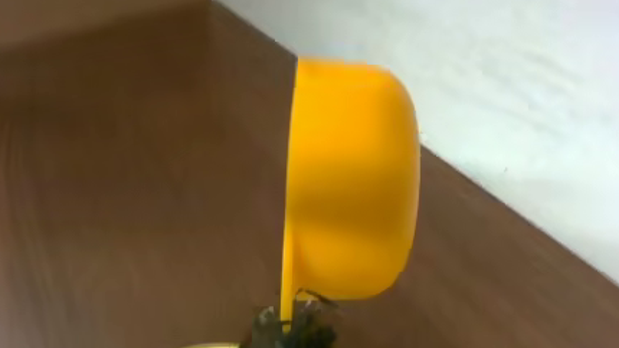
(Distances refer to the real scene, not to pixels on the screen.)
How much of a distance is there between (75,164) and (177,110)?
0.471 ft

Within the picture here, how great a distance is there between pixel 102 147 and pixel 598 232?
506mm

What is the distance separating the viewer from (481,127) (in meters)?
0.448

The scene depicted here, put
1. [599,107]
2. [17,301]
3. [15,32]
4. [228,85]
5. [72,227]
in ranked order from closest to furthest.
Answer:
1. [599,107]
2. [17,301]
3. [72,227]
4. [228,85]
5. [15,32]

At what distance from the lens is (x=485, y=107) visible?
43.5 cm

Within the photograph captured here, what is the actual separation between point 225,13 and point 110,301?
2.011ft

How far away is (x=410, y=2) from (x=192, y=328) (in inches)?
14.21

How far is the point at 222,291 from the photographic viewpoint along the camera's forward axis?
0.381m

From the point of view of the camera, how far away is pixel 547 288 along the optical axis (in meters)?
0.376

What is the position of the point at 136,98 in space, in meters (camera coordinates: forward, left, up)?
(0.620, 0.234, 0.102)

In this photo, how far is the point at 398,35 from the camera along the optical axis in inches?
19.55

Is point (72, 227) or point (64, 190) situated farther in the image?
point (64, 190)

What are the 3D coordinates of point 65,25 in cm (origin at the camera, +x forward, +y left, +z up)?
(79.2, 42.6, 26.0)

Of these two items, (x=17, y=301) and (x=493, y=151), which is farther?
(x=493, y=151)

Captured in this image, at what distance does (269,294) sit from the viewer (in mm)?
379

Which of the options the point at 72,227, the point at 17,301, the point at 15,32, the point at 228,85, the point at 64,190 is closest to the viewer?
the point at 17,301

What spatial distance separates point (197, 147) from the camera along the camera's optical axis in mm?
533

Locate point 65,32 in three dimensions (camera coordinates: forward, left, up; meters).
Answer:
(0.798, 0.430, 0.250)

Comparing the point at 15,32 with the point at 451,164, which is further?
the point at 15,32

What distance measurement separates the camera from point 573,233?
0.407m

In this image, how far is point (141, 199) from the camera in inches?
18.43

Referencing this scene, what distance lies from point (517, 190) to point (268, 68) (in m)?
0.383

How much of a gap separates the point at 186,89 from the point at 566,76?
462mm
